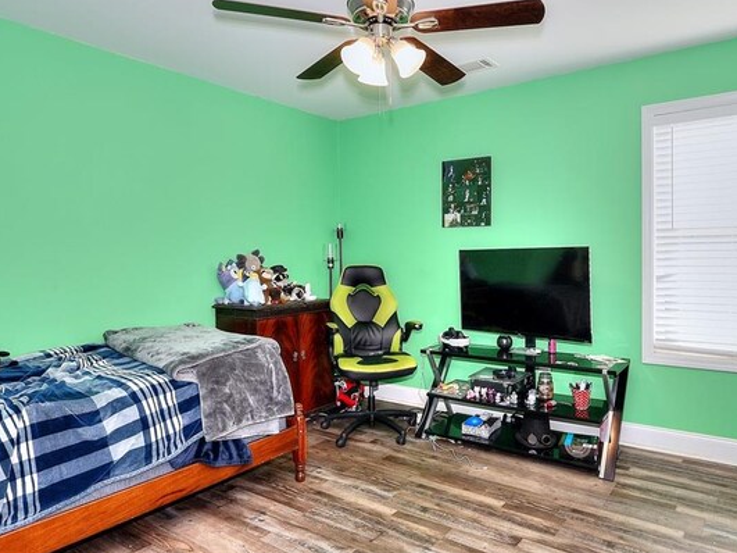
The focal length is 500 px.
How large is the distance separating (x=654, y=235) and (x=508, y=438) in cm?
166

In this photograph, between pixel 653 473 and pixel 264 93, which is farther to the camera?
pixel 264 93

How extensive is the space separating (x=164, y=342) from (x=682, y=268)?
317cm

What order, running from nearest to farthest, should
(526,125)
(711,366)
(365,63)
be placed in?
(365,63), (711,366), (526,125)

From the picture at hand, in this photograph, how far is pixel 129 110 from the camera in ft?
10.9

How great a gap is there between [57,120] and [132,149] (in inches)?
17.3

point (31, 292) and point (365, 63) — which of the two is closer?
point (365, 63)

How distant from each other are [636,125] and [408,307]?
2.25 metres

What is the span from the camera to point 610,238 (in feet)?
10.9

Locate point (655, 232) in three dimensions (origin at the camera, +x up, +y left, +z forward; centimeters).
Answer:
(29, -189, 316)

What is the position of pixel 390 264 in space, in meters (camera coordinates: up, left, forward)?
(0.11, -0.21, 4.49)

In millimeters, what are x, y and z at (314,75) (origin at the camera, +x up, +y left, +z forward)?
(969, 258, 2412)

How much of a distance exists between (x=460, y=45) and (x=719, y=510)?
2917mm

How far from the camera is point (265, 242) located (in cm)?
420

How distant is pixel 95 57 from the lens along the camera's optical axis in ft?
10.3

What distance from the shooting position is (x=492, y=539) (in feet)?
7.40

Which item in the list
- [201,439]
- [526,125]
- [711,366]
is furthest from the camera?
[526,125]

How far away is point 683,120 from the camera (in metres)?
3.02

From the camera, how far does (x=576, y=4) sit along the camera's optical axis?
2.49 metres

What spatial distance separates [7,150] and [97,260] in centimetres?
75

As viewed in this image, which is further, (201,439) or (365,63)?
(201,439)

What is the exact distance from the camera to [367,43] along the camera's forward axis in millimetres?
1985

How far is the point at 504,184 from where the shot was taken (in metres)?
3.77
